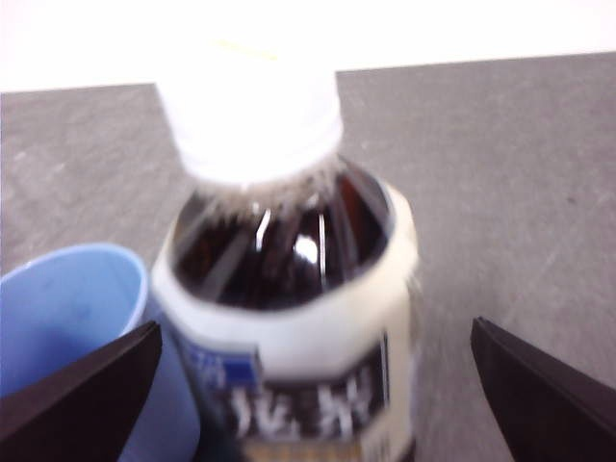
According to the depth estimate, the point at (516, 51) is 0.540 m from the camera.
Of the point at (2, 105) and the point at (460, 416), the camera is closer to the point at (460, 416).
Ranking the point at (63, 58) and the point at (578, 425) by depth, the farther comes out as the point at (63, 58).
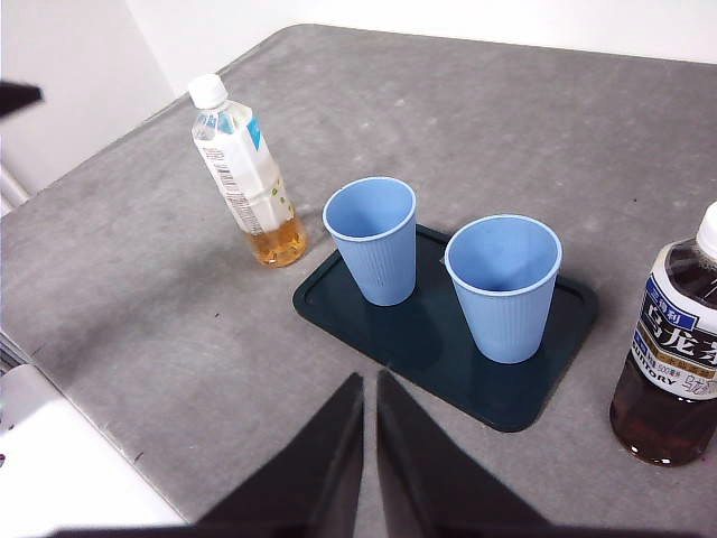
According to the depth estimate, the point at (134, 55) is 1.354 m from the camera.
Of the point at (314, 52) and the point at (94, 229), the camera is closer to the point at (94, 229).
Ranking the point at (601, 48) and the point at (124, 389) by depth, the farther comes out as the point at (601, 48).
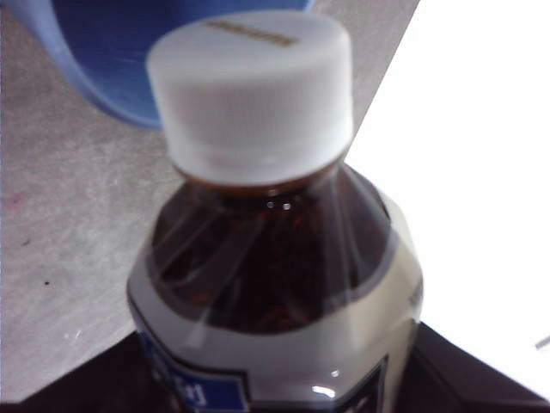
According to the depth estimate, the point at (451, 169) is 0.608 m from the camera.
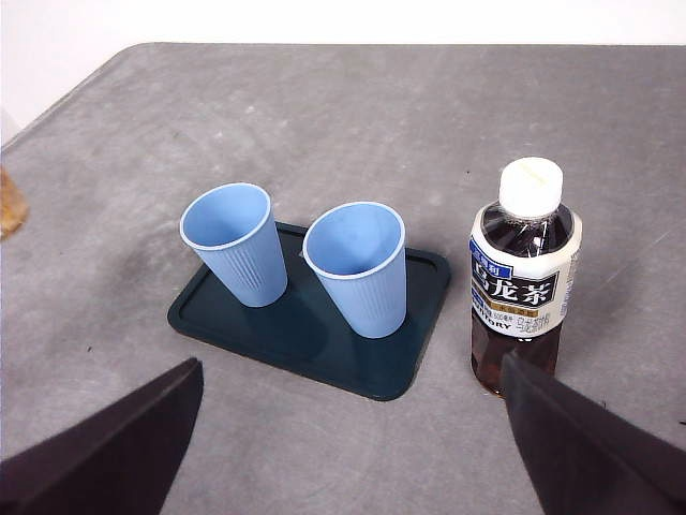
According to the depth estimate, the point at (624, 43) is 0.661 m from the camera.
